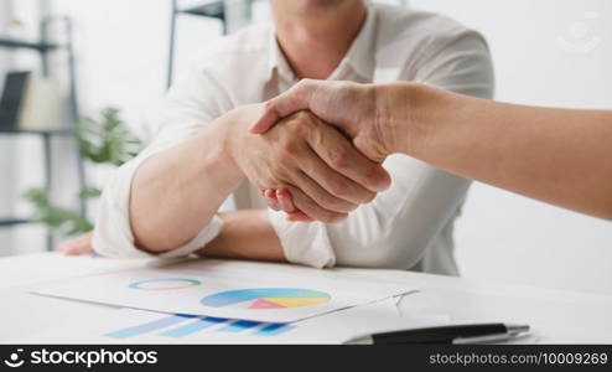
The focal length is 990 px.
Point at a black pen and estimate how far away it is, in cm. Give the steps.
Position in the image: (446, 335)
Opposite edges: (346, 342), (528, 330)
Size in pixels = sqrt((528 - 346)^2 + (342 - 330)^2) = 182 px
Physical size: about 13.0 cm
Depth = focal length * physical size / size in pixels = 990 * 13.0 / 182 = 70.7 cm
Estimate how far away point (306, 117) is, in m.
0.936
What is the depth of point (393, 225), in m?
1.008
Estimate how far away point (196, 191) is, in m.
0.992
